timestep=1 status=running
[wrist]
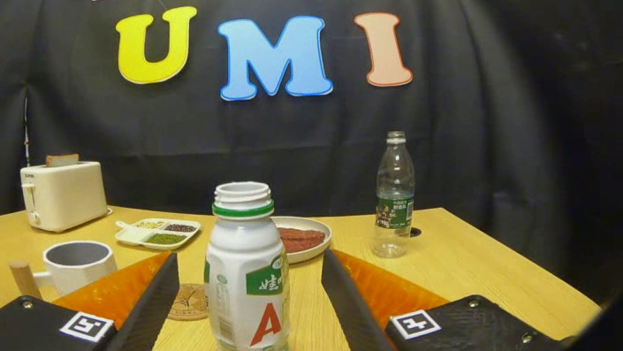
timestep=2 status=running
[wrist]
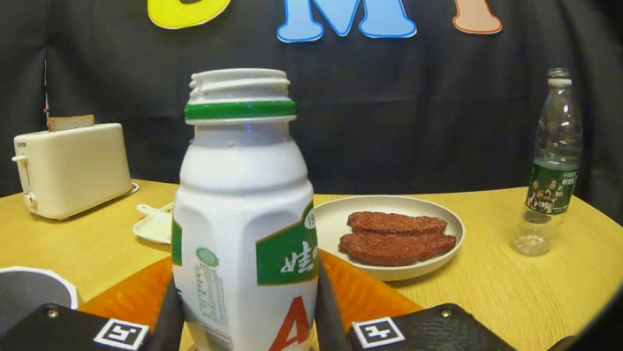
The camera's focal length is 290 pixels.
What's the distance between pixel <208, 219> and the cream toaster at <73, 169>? About 44.4 cm apart.
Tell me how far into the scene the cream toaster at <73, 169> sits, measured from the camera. About 35.6 cm from the camera.
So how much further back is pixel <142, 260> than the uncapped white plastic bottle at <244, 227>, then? by 17.6 cm
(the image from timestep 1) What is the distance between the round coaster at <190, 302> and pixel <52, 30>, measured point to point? About 127.8 cm apart.
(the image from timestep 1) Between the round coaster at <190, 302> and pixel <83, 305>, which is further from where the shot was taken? The round coaster at <190, 302>, it's more distant.
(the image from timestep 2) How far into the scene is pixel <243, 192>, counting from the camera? 8.4 cm.
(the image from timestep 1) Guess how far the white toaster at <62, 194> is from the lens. 46.6 cm or so.
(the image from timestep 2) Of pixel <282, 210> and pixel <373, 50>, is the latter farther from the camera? Yes.
